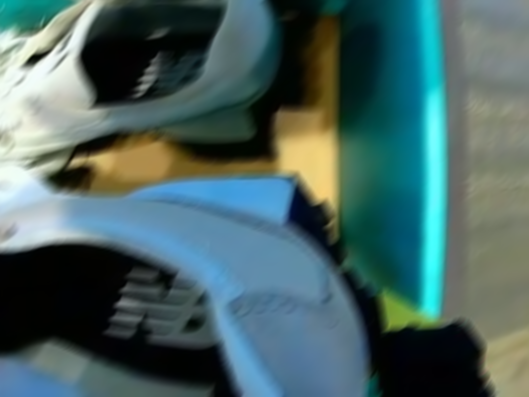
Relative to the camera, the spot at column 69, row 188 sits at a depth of twenty-five centimetres.
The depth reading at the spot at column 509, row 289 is twenty-eight centimetres.
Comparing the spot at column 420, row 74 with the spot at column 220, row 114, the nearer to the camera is the spot at column 420, row 74.
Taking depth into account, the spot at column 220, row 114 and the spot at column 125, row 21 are nine centimetres apart.
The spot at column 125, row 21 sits seventeen centimetres from the camera.
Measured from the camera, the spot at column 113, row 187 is twenty-five centimetres away.
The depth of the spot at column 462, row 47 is twenty-four centimetres.
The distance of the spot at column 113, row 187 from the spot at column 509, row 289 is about forty centimetres.
